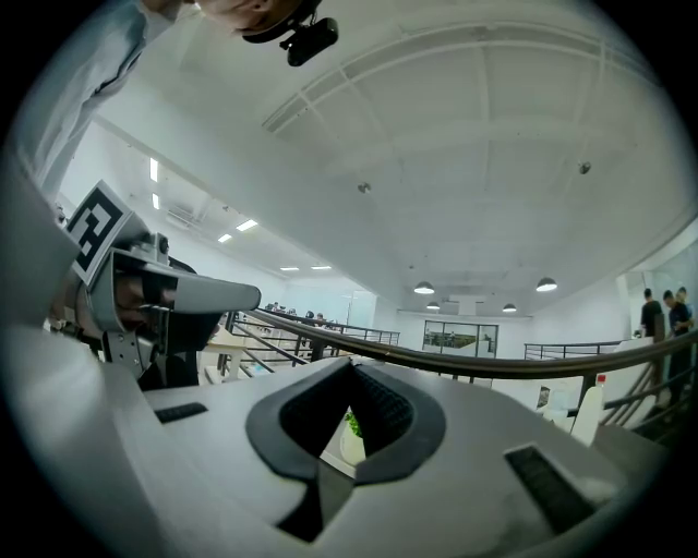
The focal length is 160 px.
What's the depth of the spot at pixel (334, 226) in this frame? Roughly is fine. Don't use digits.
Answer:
Three hundred twenty-four centimetres
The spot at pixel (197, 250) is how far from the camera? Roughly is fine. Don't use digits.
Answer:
Five hundred centimetres
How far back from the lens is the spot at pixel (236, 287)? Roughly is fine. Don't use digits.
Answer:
Thirteen centimetres
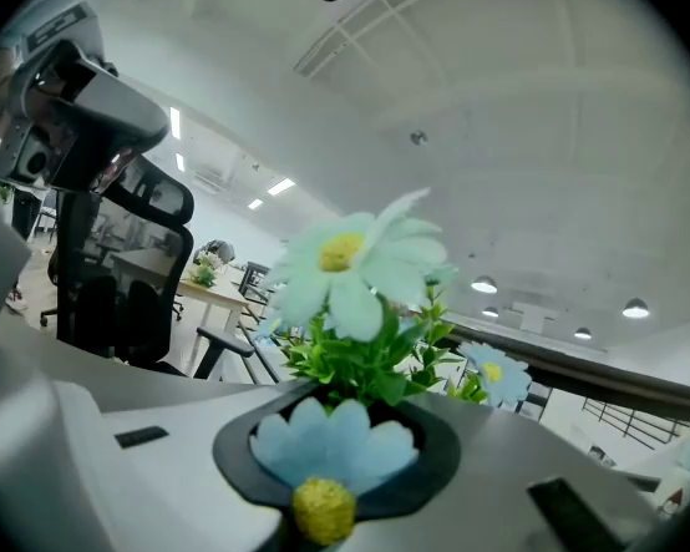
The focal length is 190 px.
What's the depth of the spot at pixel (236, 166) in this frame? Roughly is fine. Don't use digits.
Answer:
Four hundred sixty-five centimetres
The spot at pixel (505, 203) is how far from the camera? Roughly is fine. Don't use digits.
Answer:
Two hundred sixty-seven centimetres
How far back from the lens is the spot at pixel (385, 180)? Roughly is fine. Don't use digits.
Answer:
Two hundred ninety-six centimetres
